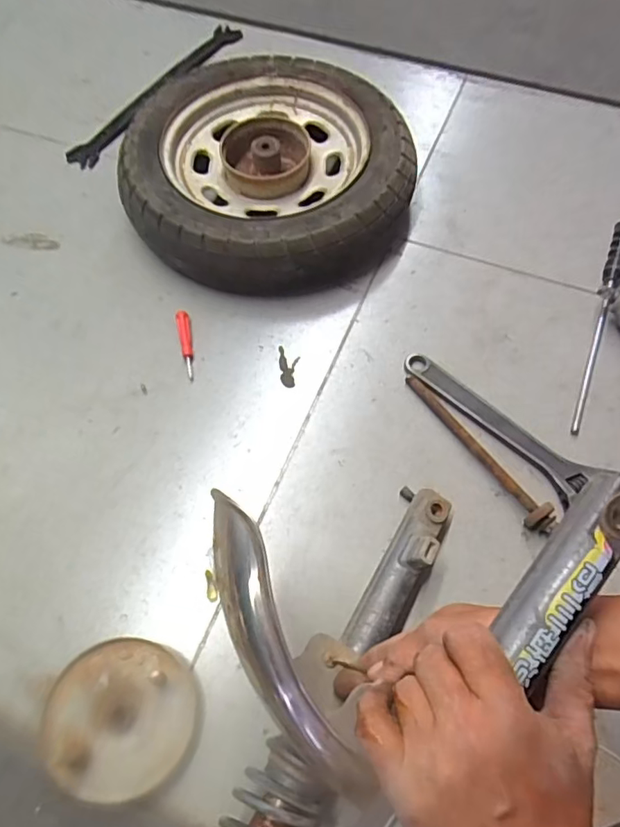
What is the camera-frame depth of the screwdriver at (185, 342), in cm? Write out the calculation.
Edges: (181, 310), (192, 381)
True size parallel to the image plane ~ 8.8 cm
Size in pixels = sqrt((192 - 181)**2 + (381 - 310)**2) = 72 px
Focal length ~ 540 px
Depth = focal length * true size / size in pixels = 540 * 8.8 / 72 = 66.0 cm
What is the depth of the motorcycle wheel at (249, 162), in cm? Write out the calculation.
Edges: (117, 175), (417, 175)
True size parallel to the image plane ~ 40.3 cm
Size in pixels = 417 - 117 = 300 px
Depth = focal length * true size / size in pixels = 540 * 40.3 / 300 = 72.5 cm
